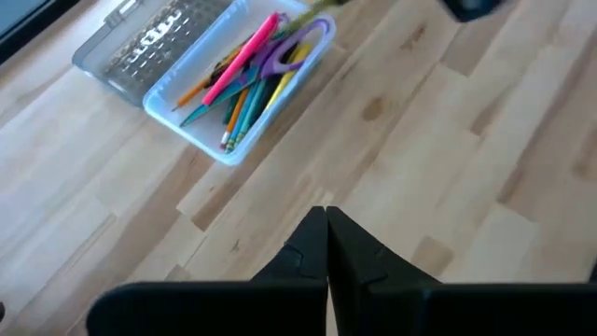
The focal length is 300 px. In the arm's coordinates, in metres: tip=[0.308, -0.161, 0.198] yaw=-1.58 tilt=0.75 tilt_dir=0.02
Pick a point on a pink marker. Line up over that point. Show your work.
Pink marker: pixel (268, 27)
Spot straight below the gripper: (317, 271)
Error right in the picture ≈ -0.051 m
Error up in the picture ≈ 0.266 m
Picture right, in the arm's axes = (cos(yaw), sin(yaw)) = (cos(-1.58), sin(-1.58)) = (-0.009, -1.000)
Picture up, in the arm's axes = (-sin(yaw), cos(yaw)) = (1.000, -0.009)
Move = error right * picture right + error up * picture up = -0.051 * (-0.009, -1.000) + 0.266 * (1.000, -0.009) = (0.266, 0.049) m
Target = tip + move = (0.308, -0.161) + (0.266, 0.049) = (0.574, -0.112) m
Distance to move = sqrt(0.266^2 + 0.049^2) = 0.270 m
Lined up to begin with (within 0.02 m)? 0.270 >= 0.02, so no
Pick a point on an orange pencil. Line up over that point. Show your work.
Orange pencil: pixel (245, 91)
Spot straight below the gripper: (317, 271)
Error right in the picture ≈ -0.081 m
Error up in the picture ≈ 0.204 m
Picture right, in the arm's axes = (cos(yaw), sin(yaw)) = (cos(-1.58), sin(-1.58)) = (-0.009, -1.000)
Picture up, in the arm's axes = (-sin(yaw), cos(yaw)) = (1.000, -0.009)
Move = error right * picture right + error up * picture up = -0.081 * (-0.009, -1.000) + 0.204 * (1.000, -0.009) = (0.205, 0.079) m
Target = tip + move = (0.308, -0.161) + (0.205, 0.079) = (0.513, -0.082) m
Distance to move = sqrt(0.205^2 + 0.079^2) = 0.220 m
Lined up to begin with (within 0.02 m)? 0.220 >= 0.02, so no
